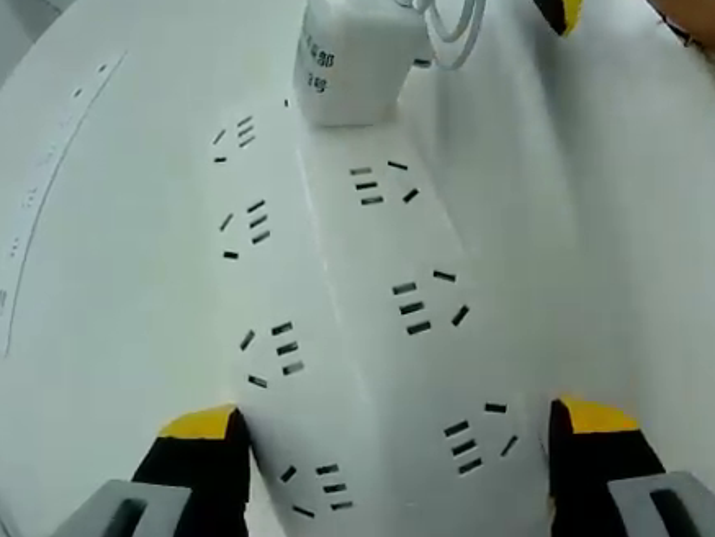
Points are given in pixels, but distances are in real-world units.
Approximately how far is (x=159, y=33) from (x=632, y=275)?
0.411 meters

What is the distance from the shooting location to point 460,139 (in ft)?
0.505

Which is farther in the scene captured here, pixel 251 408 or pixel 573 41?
pixel 573 41

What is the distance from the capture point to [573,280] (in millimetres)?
126

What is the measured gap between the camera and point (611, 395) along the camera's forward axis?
0.354 ft

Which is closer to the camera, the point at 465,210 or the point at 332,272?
the point at 332,272

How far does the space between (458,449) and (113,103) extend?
1.030 ft

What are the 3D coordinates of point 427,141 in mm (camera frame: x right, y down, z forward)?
(33, -60, 155)

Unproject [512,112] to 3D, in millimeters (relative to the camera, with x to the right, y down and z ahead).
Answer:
(82, -83, 157)

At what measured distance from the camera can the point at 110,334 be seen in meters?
0.141

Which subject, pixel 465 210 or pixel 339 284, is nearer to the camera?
pixel 339 284

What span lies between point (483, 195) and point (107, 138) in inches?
9.92

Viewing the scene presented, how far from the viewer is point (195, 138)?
0.572 feet

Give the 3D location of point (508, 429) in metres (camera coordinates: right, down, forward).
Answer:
(0.044, 0.049, 0.089)

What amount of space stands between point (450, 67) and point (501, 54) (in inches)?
1.65

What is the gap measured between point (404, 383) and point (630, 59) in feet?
0.942

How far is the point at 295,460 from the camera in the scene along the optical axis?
92 mm

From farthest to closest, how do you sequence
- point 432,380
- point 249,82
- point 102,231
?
point 249,82 > point 102,231 > point 432,380

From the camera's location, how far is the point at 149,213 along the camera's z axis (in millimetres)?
161

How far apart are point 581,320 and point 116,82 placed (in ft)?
1.210

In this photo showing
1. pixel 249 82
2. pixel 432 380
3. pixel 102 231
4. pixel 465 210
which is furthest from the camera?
pixel 249 82

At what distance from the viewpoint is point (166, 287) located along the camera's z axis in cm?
14.6

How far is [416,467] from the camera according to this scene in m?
0.087
